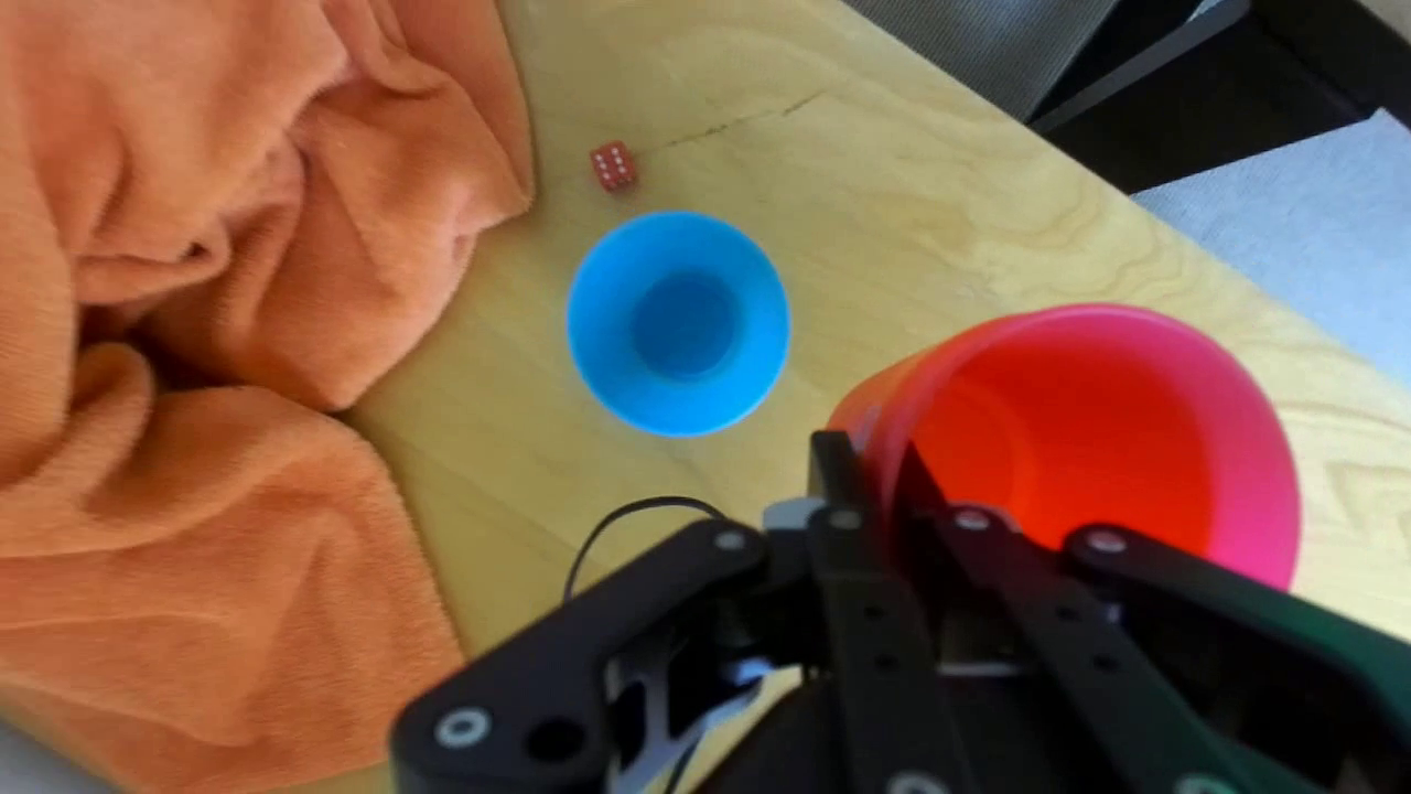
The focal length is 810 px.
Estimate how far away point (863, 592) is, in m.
0.100
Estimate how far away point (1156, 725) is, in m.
0.076
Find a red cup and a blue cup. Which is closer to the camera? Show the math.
Red cup: pixel (1080, 415), depth ≈ 20.2 cm
Blue cup: pixel (678, 304), depth ≈ 35.6 cm
Comparison: 20.2 < 35.6
Closer: red cup
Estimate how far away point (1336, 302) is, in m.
1.117
